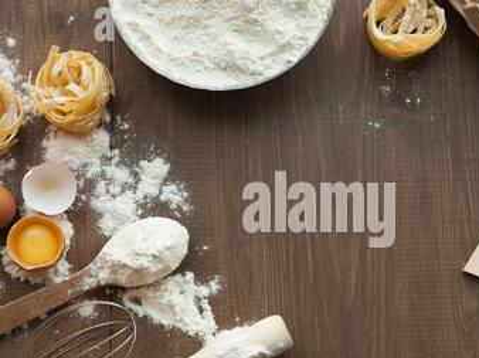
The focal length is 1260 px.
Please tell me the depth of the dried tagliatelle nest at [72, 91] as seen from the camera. 39.6 in
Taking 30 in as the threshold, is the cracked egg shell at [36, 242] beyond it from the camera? yes
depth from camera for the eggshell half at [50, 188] 40.1 in
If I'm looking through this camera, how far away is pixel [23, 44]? 41.2 in
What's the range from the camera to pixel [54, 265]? 39.7 in
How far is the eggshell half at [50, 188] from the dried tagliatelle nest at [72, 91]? 3.2 in
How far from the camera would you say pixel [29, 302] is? 39.4 in
